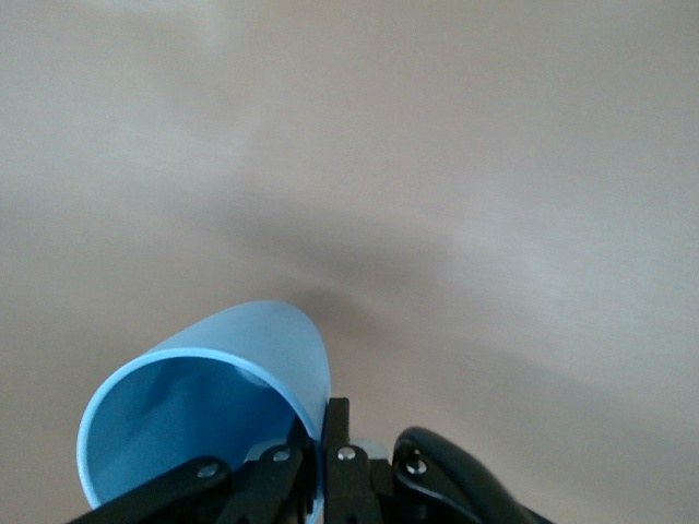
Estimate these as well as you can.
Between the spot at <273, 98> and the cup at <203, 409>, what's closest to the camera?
the cup at <203, 409>
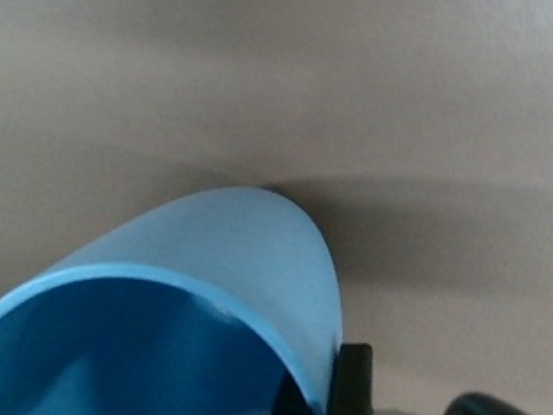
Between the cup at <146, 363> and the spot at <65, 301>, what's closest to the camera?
the spot at <65, 301>
